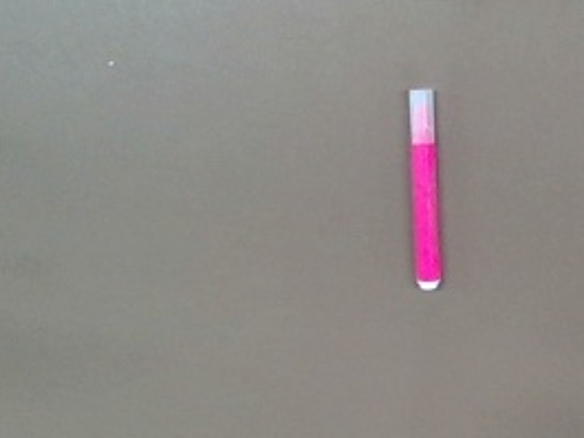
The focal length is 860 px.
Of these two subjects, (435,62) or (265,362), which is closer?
(435,62)

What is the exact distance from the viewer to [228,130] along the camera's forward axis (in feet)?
1.910

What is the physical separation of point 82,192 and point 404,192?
21.7 cm

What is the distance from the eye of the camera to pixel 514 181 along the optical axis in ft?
1.794

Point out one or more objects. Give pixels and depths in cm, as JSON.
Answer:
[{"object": "magenta pen", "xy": [426, 207], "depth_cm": 55.4}]

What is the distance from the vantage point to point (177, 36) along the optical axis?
22.83 inches

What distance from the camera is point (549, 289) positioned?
1.811ft

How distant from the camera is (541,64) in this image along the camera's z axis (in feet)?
1.747

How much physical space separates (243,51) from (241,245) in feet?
0.420

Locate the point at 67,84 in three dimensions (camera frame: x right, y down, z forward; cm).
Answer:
(-14.4, -8.8, 60.0)

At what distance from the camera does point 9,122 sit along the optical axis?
2.010 feet

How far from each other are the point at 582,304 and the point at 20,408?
0.400 m

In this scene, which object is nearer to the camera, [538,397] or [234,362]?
[538,397]

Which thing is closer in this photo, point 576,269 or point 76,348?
point 576,269

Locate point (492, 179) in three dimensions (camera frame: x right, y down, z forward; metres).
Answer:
(0.132, -0.026, 0.550)

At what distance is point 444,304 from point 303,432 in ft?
0.446

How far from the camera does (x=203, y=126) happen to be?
1.921ft

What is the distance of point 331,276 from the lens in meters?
0.582
